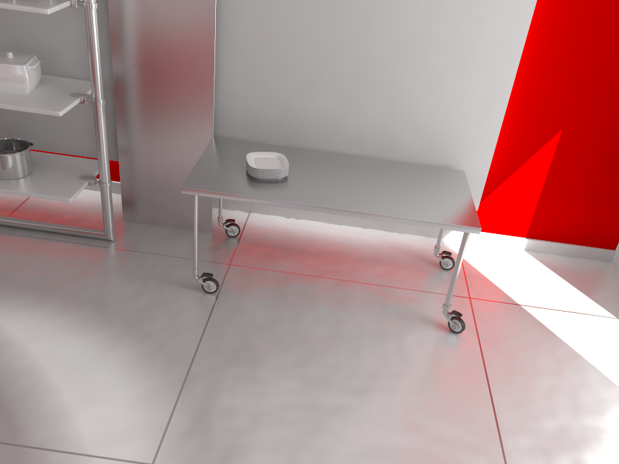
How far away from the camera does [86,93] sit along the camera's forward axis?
3445 mm

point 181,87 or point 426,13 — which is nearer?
point 426,13

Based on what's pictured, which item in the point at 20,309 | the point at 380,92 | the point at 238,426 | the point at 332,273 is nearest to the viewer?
the point at 238,426

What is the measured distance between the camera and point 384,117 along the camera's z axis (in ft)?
11.8

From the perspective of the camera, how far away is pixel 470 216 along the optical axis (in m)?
3.16

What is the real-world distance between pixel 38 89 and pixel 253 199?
1414 mm

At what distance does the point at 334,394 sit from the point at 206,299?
38.1 inches

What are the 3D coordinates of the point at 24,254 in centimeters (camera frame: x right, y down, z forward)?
(-170, 13, 363)

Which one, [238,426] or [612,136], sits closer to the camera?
[238,426]

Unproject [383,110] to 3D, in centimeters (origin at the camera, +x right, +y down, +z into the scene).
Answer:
(44, -72, 358)

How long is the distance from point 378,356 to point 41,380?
5.37ft

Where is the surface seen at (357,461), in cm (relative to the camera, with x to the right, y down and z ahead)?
(21, 99, 258)

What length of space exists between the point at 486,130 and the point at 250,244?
165 centimetres

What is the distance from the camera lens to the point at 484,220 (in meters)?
4.21

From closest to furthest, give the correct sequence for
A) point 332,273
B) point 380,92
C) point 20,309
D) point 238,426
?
point 238,426 < point 20,309 < point 380,92 < point 332,273

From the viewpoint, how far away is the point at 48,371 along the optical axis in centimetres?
285

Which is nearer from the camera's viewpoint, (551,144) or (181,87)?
(181,87)

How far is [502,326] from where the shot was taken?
3.49m

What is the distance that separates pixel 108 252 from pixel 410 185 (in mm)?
1874

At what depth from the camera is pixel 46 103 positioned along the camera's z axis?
3246 millimetres

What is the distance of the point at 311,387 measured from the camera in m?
2.92

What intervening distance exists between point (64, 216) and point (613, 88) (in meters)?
3.59

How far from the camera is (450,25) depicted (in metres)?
3.31
